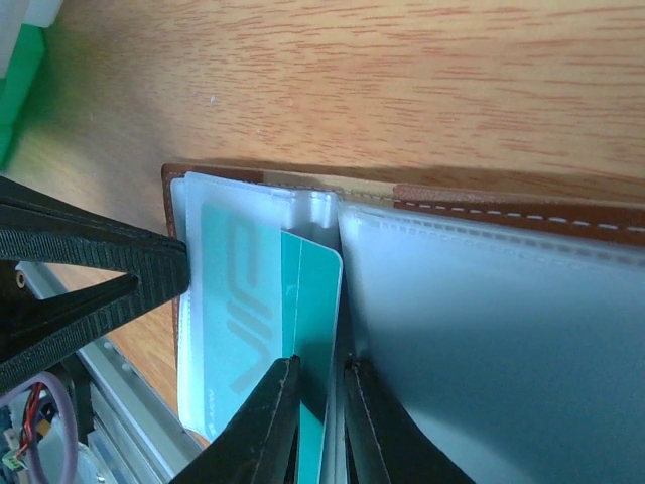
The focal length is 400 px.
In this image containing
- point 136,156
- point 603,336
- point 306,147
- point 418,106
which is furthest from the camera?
point 136,156

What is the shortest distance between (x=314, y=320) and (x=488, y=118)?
53 millimetres

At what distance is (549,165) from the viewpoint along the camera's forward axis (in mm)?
63

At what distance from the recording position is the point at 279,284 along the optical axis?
9.7 centimetres

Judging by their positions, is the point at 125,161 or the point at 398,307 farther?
the point at 125,161

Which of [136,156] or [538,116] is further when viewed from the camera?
[136,156]

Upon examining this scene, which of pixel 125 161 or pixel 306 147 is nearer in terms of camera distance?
pixel 306 147

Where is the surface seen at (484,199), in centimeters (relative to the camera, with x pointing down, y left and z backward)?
(-0.7, -2.9, -7.0)

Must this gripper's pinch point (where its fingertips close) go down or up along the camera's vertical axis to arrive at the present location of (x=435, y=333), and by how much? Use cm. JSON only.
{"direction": "up", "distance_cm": 1.7}

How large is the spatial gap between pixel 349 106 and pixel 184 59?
70mm

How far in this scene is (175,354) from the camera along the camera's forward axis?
6.36 inches

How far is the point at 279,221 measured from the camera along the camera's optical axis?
0.094m

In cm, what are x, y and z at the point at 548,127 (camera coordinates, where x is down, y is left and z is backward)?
(-1.8, -3.6, -6.2)

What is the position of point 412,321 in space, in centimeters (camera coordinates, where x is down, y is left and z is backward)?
(1.5, -1.8, -7.5)

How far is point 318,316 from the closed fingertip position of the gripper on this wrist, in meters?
0.018

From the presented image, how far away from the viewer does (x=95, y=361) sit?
264mm

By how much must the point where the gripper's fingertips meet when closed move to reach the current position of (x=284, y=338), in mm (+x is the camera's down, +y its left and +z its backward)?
(-9, 9, -2)

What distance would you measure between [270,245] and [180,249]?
47 mm

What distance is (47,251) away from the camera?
4.22 inches

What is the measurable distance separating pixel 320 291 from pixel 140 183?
0.375 ft

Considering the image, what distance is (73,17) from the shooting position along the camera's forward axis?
7.25 inches

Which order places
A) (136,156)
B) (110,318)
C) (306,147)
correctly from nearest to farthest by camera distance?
(306,147)
(110,318)
(136,156)

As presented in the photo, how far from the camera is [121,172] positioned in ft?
0.579

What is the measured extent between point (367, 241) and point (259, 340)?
4.7 cm

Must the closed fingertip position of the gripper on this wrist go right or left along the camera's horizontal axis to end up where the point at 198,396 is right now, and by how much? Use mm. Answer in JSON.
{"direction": "left", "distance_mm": 42}

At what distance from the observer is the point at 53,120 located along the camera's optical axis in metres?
0.230

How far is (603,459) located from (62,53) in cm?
26.0
